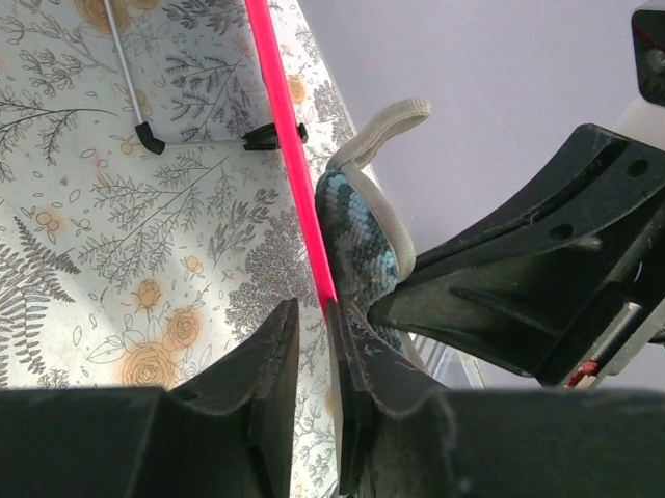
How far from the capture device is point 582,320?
0.179 metres

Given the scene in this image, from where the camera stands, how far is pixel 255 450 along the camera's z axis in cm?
6.2

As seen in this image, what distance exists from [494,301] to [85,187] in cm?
26.4

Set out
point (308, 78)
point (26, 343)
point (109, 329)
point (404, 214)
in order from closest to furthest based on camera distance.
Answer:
point (26, 343) → point (109, 329) → point (308, 78) → point (404, 214)

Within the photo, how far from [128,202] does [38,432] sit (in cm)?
31.5

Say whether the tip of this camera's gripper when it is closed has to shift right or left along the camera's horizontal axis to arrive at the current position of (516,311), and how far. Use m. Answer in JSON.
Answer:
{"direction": "right", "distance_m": 0.081}

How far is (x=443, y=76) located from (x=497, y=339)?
0.435 m

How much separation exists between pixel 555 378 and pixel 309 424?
29.8cm

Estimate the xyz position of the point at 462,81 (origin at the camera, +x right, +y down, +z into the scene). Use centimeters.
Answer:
(15.6, -20.1, 53.8)

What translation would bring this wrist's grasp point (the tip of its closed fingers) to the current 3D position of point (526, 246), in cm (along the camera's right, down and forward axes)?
(8.0, -2.1, 2.3)

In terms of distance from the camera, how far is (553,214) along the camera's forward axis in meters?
0.176

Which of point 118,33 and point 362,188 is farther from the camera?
point 118,33

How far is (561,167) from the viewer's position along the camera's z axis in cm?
18.9

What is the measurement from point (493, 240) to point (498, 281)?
1.7 cm

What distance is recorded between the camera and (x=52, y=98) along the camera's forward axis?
0.284 m

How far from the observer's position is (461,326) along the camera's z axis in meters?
0.190

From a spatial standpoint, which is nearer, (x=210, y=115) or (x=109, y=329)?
(x=109, y=329)

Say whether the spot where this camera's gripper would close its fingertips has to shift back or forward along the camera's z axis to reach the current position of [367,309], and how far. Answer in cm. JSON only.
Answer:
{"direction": "forward", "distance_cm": 2.9}

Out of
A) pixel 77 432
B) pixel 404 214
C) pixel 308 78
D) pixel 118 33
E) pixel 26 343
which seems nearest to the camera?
pixel 77 432

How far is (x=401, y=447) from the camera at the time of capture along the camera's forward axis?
0.047 metres

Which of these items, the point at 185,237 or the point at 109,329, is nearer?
the point at 109,329

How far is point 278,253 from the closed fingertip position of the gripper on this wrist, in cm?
28.4

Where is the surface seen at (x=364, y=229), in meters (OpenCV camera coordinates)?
(0.011, -0.007, 0.160)

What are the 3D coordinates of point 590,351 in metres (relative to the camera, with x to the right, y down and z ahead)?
(0.102, 0.040, 0.177)

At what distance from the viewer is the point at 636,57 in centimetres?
19.0

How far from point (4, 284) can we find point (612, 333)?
1.011 feet

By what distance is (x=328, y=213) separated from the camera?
16.7 cm
